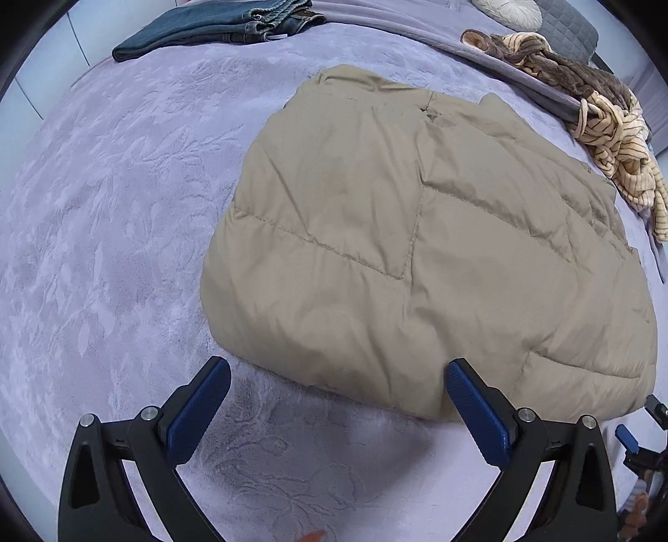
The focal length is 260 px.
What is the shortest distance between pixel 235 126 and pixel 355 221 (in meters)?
0.154

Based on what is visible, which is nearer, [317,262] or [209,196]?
[317,262]

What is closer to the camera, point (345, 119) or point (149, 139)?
point (345, 119)

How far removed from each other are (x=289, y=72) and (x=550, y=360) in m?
0.353

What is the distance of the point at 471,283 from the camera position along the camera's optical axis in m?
0.121

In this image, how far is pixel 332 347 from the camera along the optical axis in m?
0.118

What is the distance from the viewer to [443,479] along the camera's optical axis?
0.137m

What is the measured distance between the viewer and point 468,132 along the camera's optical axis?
0.467ft

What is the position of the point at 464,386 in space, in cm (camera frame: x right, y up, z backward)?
(5.2, -4.2, -9.0)

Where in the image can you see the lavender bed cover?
(104, 249)

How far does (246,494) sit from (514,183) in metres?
0.273

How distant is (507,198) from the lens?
12.8 centimetres

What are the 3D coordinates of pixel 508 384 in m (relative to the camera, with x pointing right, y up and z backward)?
(0.097, -0.057, -0.115)

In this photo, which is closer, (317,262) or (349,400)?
(317,262)

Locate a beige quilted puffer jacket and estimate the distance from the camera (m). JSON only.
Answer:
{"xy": [417, 233], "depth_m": 0.127}

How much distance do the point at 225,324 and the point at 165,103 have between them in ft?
0.856

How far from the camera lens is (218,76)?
0.198 meters

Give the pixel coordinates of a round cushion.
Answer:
(509, 8)

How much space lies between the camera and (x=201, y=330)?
5.88 inches

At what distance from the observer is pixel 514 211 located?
12.8 centimetres
